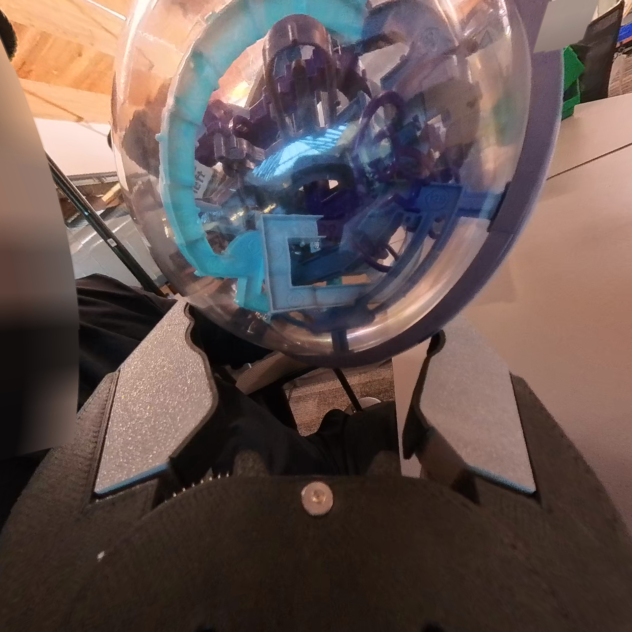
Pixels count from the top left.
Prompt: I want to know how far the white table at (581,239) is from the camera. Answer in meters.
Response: 0.342 metres

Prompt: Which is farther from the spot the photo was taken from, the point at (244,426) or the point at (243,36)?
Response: the point at (244,426)

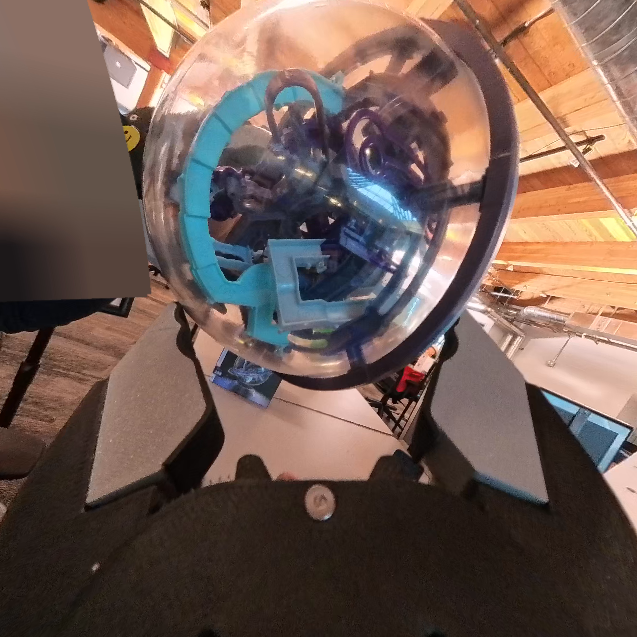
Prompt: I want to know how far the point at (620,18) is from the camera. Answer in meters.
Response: 1.105 metres

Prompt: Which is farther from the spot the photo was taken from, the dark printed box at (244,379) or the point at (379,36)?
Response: the dark printed box at (244,379)

